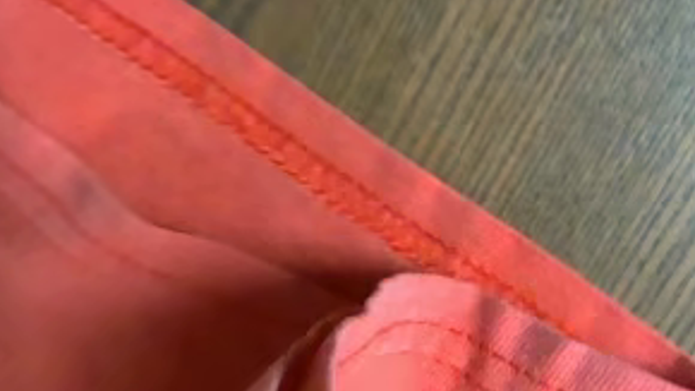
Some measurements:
1. How far is point 61,128 to point 17,262 (centimetres)?
2.8cm.
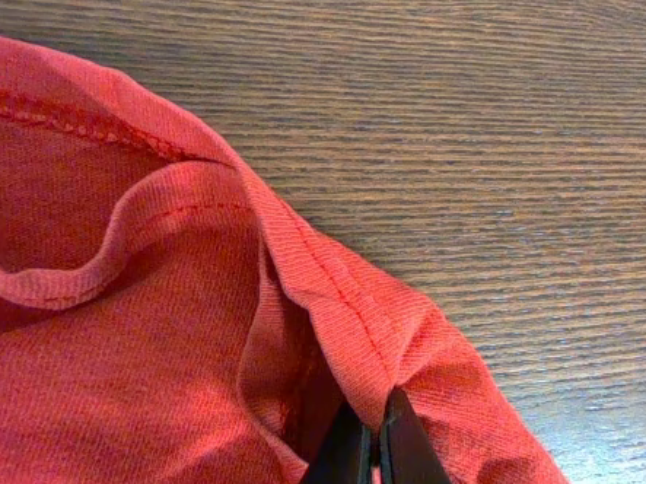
2. How far is point 336,331 to point 229,373 (centimetres)?
2.4cm.
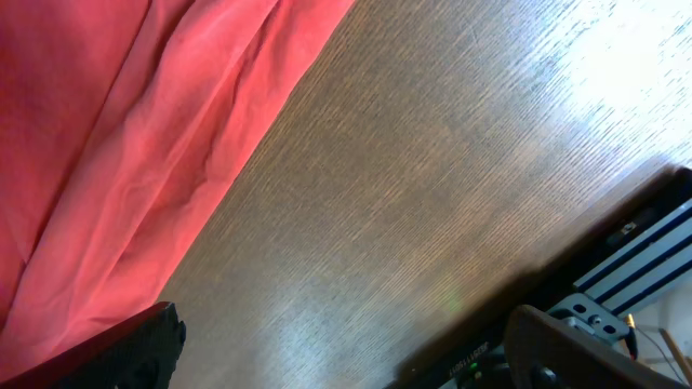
3. How far is point 558,177 to point 315,29 (centimetres)?
18.2cm.
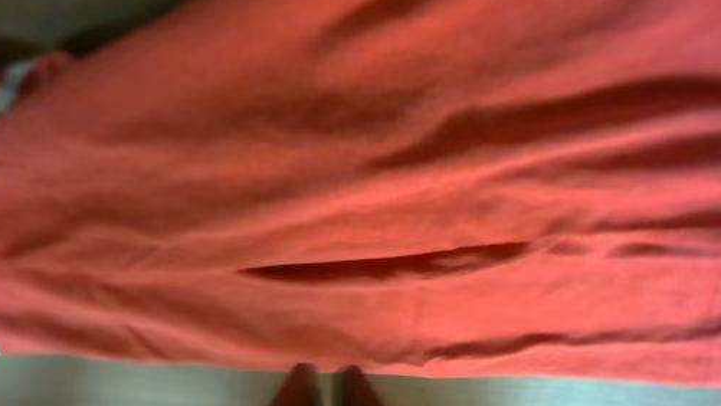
4. How far is point 268,123 to point 52,123 (centimetres)?
10.6cm.
